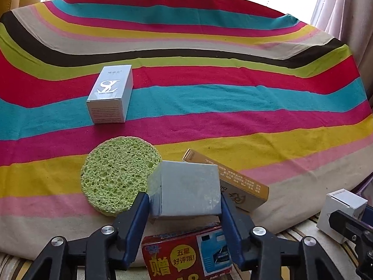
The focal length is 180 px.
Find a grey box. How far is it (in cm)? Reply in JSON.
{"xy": [188, 191], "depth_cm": 10.1}
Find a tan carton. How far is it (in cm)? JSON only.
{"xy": [232, 180], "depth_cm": 13.6}
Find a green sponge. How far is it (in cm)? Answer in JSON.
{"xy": [118, 174], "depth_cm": 14.6}
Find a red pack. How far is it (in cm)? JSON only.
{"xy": [188, 259], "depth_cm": 10.0}
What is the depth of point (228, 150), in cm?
19.4
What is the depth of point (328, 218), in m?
0.123
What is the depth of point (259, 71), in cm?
33.0
